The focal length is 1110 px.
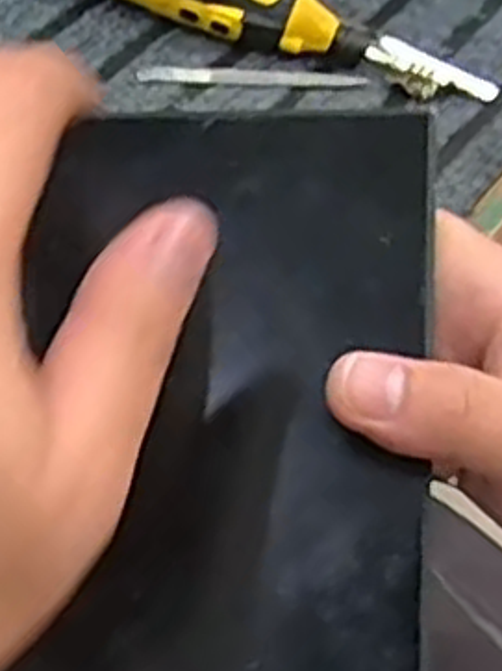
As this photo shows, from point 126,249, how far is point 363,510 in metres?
0.11

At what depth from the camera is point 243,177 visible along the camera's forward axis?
319mm

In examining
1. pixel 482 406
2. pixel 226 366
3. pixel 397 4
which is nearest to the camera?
pixel 482 406

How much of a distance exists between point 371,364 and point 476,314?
4.1 cm

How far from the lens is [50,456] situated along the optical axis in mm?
191

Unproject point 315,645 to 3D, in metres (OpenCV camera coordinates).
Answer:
(0.017, 0.080, 0.285)

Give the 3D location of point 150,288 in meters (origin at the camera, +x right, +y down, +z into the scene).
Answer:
(-0.020, -0.009, 0.218)

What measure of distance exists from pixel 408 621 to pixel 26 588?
4.88 inches

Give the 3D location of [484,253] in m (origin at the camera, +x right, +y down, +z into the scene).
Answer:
(0.061, -0.022, 0.306)

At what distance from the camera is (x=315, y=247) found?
12.29 inches

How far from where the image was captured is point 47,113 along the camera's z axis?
21.5 cm

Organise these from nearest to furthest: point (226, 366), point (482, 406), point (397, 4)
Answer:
point (482, 406), point (226, 366), point (397, 4)

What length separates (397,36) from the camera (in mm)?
536

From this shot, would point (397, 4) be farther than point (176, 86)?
Yes

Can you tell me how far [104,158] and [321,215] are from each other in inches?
2.55

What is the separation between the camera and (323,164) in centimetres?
31.7

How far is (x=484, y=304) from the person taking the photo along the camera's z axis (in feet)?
0.99

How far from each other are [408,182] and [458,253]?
2.4 centimetres

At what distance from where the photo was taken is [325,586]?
0.29 meters

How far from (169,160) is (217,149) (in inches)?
0.55

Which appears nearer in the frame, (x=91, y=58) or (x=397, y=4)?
(x=91, y=58)

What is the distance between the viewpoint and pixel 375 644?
0.28 meters

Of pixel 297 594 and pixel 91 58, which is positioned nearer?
pixel 297 594
